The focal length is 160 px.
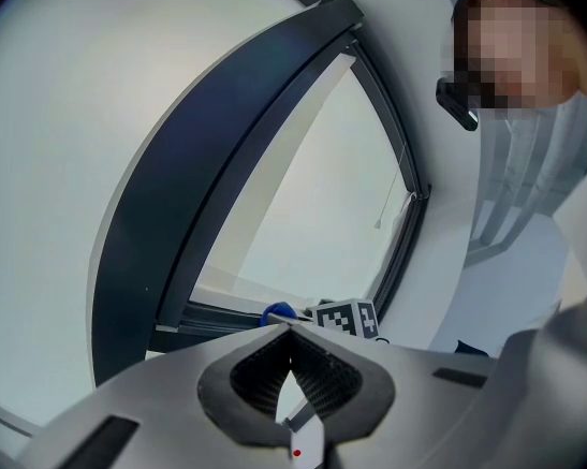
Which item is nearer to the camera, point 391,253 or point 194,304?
point 194,304

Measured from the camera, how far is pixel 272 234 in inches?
13.77

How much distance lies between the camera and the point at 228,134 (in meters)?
0.157

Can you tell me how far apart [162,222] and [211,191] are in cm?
7.0

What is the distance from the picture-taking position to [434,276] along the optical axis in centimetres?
60.9

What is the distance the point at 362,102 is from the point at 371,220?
0.417m

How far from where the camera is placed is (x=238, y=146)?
19.1 cm

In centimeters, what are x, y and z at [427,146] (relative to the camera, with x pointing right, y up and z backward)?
(61.4, 40.9, -57.7)

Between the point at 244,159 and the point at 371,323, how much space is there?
290 millimetres

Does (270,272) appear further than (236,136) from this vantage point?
Yes

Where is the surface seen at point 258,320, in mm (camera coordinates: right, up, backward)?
(-71, -174, -300)

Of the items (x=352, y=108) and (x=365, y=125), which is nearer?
(x=352, y=108)

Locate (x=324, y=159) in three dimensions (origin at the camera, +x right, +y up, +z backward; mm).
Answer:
(79, 191, -390)

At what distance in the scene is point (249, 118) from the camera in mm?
166

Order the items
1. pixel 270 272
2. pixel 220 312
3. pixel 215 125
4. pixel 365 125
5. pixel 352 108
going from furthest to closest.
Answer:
pixel 365 125 → pixel 352 108 → pixel 270 272 → pixel 220 312 → pixel 215 125

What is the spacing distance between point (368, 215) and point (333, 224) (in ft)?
0.645

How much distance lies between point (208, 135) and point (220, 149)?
0.020m

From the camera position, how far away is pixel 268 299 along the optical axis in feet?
1.259

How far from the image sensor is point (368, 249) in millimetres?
624

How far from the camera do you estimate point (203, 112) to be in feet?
0.441

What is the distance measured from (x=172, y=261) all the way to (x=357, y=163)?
20.78 inches

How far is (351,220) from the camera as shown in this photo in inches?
20.06

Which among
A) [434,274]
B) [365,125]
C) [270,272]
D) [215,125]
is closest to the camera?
[215,125]
